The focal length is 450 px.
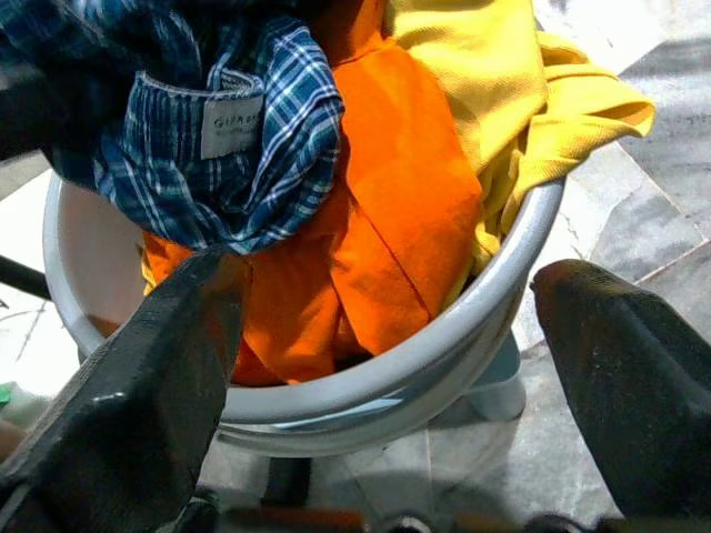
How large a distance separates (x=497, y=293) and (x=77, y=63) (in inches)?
8.13

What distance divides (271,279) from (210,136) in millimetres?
88

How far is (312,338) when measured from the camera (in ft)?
0.818

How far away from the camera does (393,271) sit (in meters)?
0.219

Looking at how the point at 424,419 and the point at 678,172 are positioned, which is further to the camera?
the point at 678,172

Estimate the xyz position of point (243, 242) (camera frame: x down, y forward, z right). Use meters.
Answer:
(-0.011, 0.231, -0.058)

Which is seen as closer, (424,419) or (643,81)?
(424,419)

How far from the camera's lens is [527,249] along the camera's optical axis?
21.0 centimetres

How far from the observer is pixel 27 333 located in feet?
3.331

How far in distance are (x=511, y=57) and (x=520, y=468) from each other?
0.634 meters

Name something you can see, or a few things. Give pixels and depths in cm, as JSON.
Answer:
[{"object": "basket", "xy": [446, 356], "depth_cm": 20.4}]

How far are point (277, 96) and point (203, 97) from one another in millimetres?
34

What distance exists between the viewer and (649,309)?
0.072 m

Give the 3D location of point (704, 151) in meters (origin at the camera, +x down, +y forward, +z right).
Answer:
(-0.196, 0.768, 0.601)

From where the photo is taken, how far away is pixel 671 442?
61 millimetres

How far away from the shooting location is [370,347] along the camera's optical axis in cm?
22.5

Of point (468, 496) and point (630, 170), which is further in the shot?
point (630, 170)

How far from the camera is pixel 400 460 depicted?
0.731 meters
